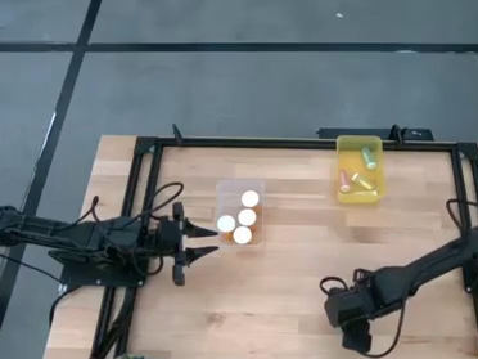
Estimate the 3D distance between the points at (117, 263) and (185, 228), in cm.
18.4
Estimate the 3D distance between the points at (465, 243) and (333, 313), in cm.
28.7
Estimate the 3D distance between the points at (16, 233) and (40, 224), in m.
0.055
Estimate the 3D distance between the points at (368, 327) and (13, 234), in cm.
78.3
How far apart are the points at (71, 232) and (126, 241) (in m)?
0.164
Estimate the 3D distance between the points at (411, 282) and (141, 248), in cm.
55.2
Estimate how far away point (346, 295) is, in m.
0.817
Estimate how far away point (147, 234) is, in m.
0.879
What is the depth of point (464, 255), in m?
0.680
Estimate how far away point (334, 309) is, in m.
0.797
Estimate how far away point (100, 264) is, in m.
0.928
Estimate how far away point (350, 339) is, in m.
0.885
